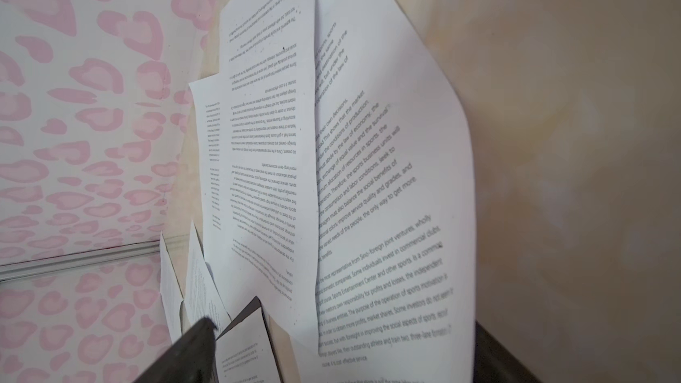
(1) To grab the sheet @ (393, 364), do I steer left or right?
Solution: In this image, the sheet @ (393, 364) sits on the gripper's right.
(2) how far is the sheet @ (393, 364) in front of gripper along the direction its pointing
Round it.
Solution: The along-axis distance from the fingertips to the sheet @ (393, 364) works out to 3 cm.
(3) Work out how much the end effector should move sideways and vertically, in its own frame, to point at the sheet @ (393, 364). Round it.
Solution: To line the gripper up with the sheet @ (393, 364) in its own frame, it should move 4 cm right and 7 cm down.
